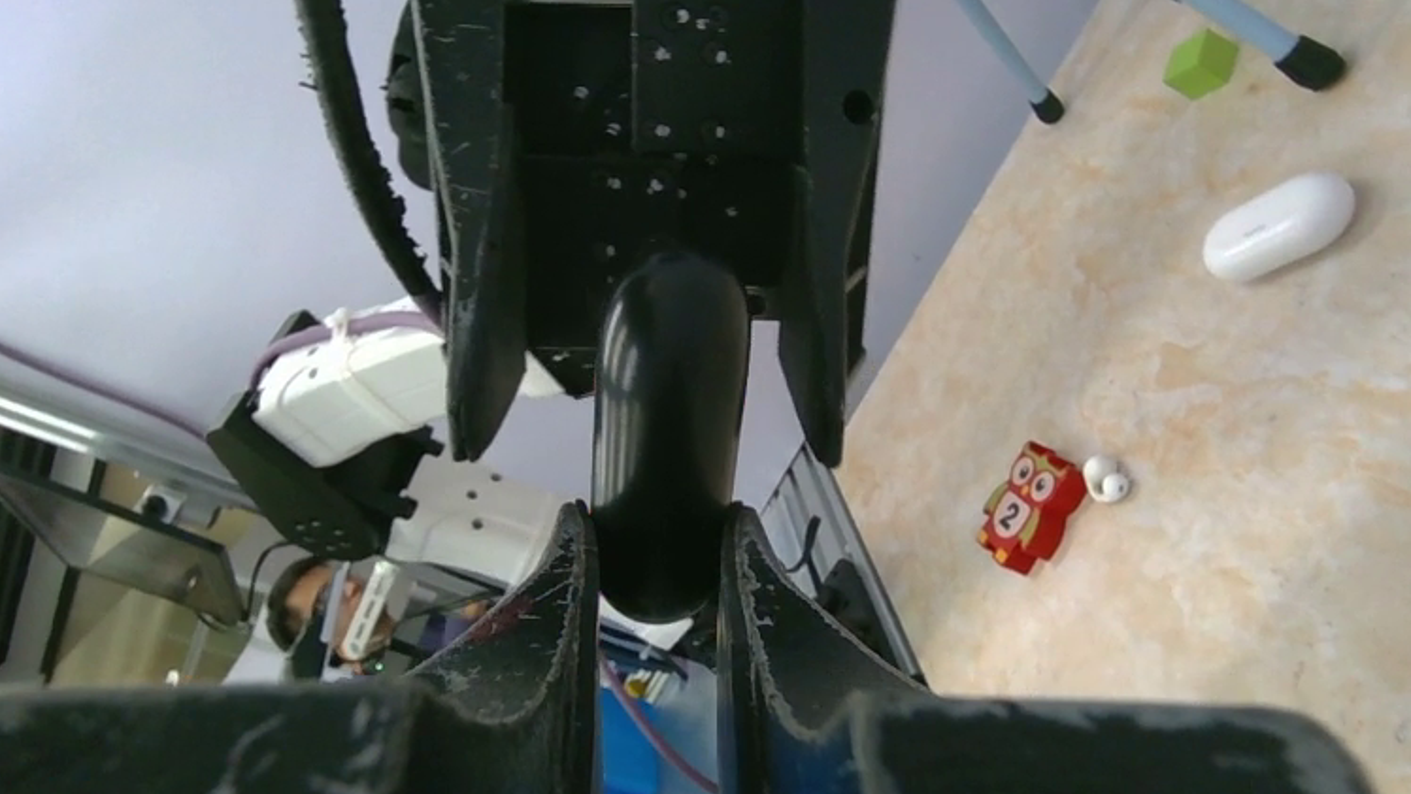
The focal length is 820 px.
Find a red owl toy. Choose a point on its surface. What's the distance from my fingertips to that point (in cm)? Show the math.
Where the fingertips would meet: at (672, 522), depth: about 14.9 cm
Red owl toy: at (1036, 498), depth: about 46.4 cm
Ahead = object depth - fingertip depth = 46.4 - 14.9 = 31.5 cm
Right of the fingertips: about 19.9 cm
Down from the fingertips: about 3.1 cm
Total distance = sqrt(ahead^2 + right^2 + down^2) = sqrt(31.5^2 + 19.9^2 + 3.1^2) = 37.4 cm
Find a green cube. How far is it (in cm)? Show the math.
Location: (1202, 59)
Edge pixels: (1173, 50), (1229, 78)
Size in the image = sqrt((1229 - 1173)^2 + (78 - 50)^2) = 63 px
Actual size: about 3.5 cm
Depth = focal length * actual size / size in the image = 820 * 3.5 / 63 = 45.6 cm
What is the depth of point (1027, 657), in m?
0.449
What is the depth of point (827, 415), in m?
0.150
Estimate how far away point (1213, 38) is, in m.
0.473
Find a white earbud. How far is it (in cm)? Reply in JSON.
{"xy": [1108, 479], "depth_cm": 42.8}
